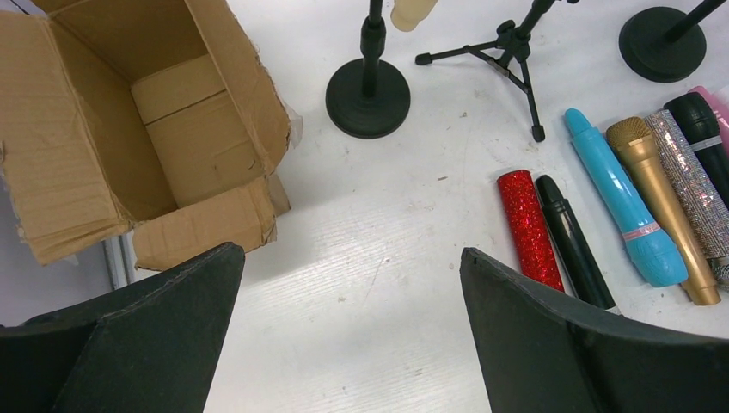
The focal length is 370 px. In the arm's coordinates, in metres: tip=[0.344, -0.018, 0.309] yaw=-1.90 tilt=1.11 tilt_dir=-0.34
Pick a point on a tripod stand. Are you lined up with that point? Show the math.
Tripod stand: pixel (515, 36)
Going straight down, the gripper lands at: (353, 282)
Gap right in the picture ≈ 0.184 m
Gap up in the picture ≈ 0.280 m
Picture right, in the arm's axes = (cos(yaw), sin(yaw)) = (cos(-1.90), sin(-1.90)) = (-0.323, -0.946)
Picture up, in the arm's axes = (-sin(yaw), cos(yaw)) = (0.946, -0.323)
Move = gap right · picture right + gap up · picture up = 0.184 · (-0.323, -0.946) + 0.280 · (0.946, -0.323) = (0.205, -0.265) m
New position = tip + move = (0.344, -0.018) + (0.205, -0.265) = (0.549, -0.283) m
Length of the move = √(0.205² + (-0.265)²) = 0.335 m
Lined up (within 0.02 m)? 0.335 ≥ 0.02, so no
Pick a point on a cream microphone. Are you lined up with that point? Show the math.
Cream microphone: pixel (403, 17)
Going straight down, the gripper lands at: (353, 282)
Gap right in the picture ≈ 0.039 m
Gap up in the picture ≈ 0.205 m
Picture right, in the arm's axes = (cos(yaw), sin(yaw)) = (cos(-1.90), sin(-1.90)) = (-0.323, -0.946)
Picture up, in the arm's axes = (-sin(yaw), cos(yaw)) = (0.946, -0.323)
Move = gap right · picture right + gap up · picture up = 0.039 · (-0.323, -0.946) + 0.205 · (0.946, -0.323) = (0.181, -0.103) m
New position = tip + move = (0.344, -0.018) + (0.181, -0.103) = (0.525, -0.121) m
Length of the move = √(0.181² + (-0.103)²) = 0.208 m
Lined up (within 0.02 m)? 0.208 ≥ 0.02, so no
